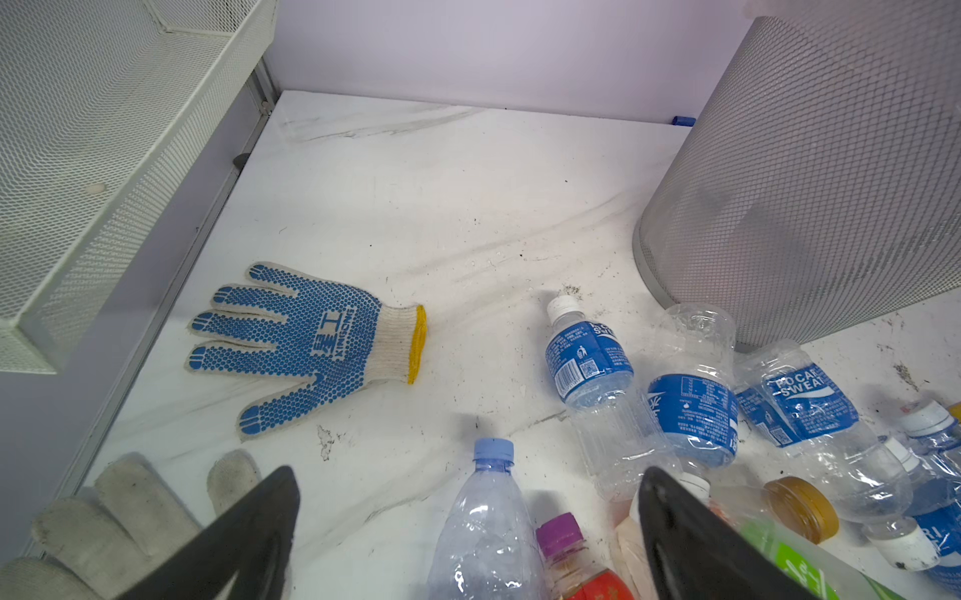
<question>To give the blue-dotted glove more sideways clearance from the lilac cap at column 558, row 534, which way should the blue-dotted glove be slid in the image, right or left?</question>
<answer>left</answer>
<question>If the robot visits the lilac cap at column 558, row 534 first and then the blue-dotted glove, which way does it travel between them, left or right?</question>
<answer>left</answer>
<question>After applying np.flipud to the image, which would appear lower, the blue-dotted glove or the lilac cap at column 558, row 534?</question>
<answer>the blue-dotted glove</answer>
